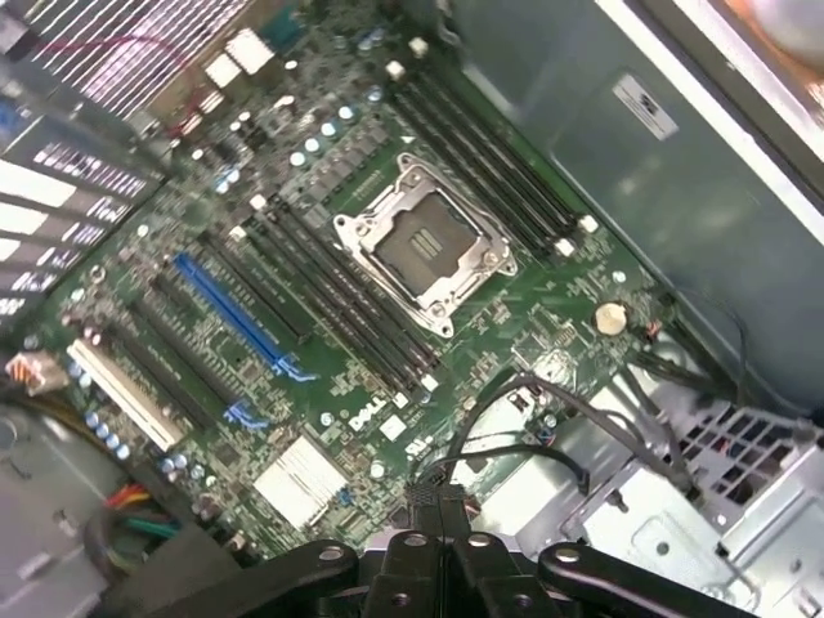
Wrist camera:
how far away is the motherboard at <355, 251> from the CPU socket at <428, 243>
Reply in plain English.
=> Roughly 4.5 cm in a straight line.
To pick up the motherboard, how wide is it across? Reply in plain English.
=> I'd put it at 31.2 cm.
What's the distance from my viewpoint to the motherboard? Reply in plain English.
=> About 31.7 cm.
